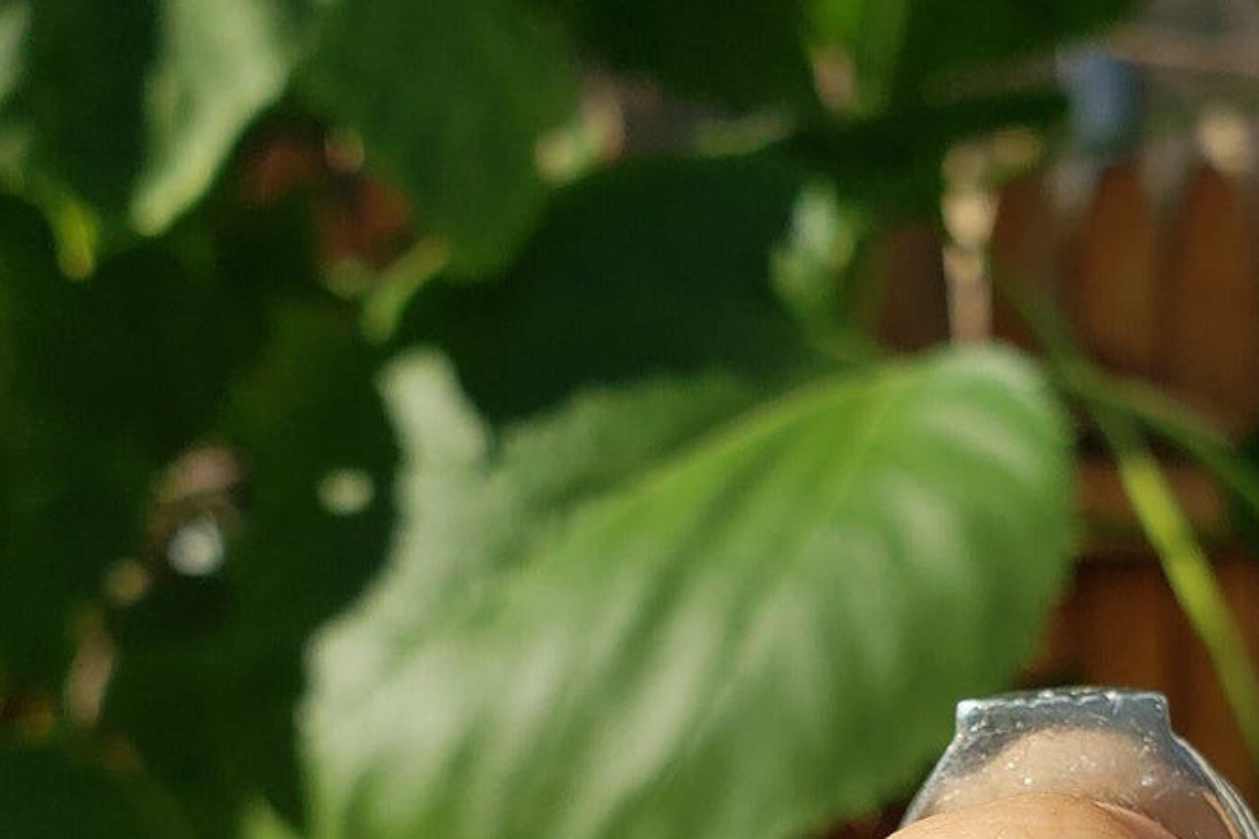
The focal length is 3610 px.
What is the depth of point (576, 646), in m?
0.795
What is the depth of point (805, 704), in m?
0.772
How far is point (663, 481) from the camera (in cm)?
84.1
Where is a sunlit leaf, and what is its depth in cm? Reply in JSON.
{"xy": [668, 633], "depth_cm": 79.4}
